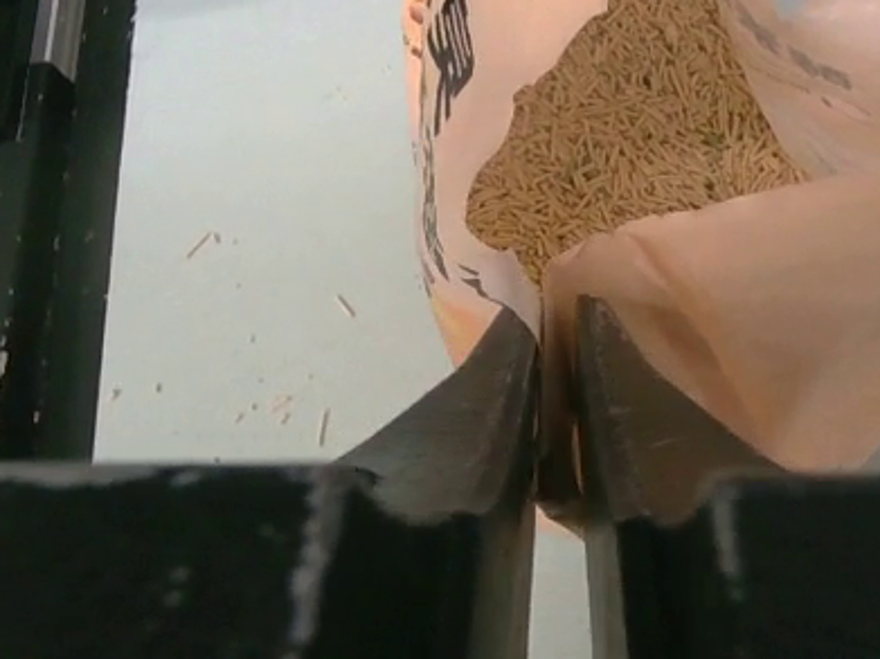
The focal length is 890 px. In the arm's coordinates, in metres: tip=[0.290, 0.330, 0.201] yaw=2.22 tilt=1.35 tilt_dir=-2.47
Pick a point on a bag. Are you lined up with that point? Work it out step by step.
Bag: pixel (806, 307)
Going straight down, the gripper lands at: (596, 484)
Gap right in the image ≈ 0.045 m
Gap up in the image ≈ 0.002 m
Image right, in the arm's axes = (cos(yaw), sin(yaw)) = (cos(2.22), sin(2.22)) = (-0.605, 0.797)
Image up, in the arm's axes = (-sin(yaw), cos(yaw)) = (-0.797, -0.605)
Move = gap right × image right + gap up × image up = 0.045 × (-0.605, 0.797) + 0.002 × (-0.797, -0.605) = (-0.029, 0.035) m
Goal = tip + move = (0.290, 0.330) + (-0.029, 0.035) = (0.261, 0.365) m
Length of the move = √((-0.029)² + 0.035²) = 0.045 m
Lined up (within 0.02 m)? 0.045 ≥ 0.02, so no
